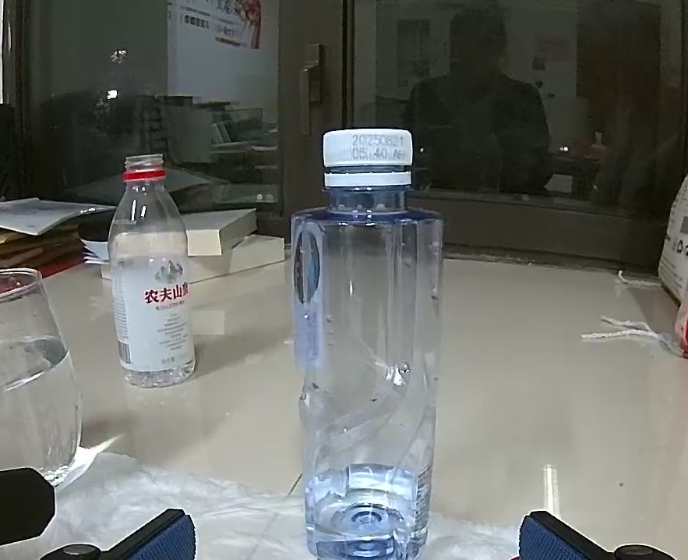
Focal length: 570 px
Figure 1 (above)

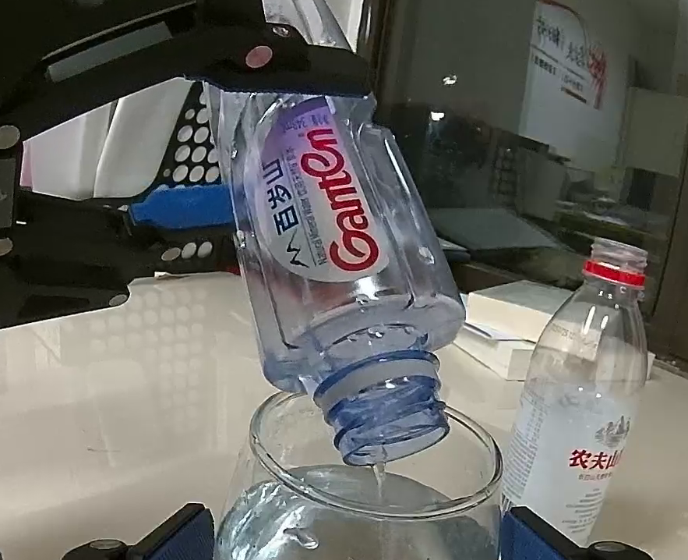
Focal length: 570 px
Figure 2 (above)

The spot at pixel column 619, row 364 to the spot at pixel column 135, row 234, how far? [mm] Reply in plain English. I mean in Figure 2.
Straight line: 219 mm.
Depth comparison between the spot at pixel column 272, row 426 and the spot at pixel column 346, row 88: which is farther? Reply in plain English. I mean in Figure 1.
The spot at pixel column 346, row 88.
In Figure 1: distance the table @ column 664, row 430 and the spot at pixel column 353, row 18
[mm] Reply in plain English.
About 764 mm, straight-line.
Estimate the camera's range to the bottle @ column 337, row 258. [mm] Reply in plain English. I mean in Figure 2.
Maybe 141 mm.
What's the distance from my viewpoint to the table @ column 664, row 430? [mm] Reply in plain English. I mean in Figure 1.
That's 351 mm.
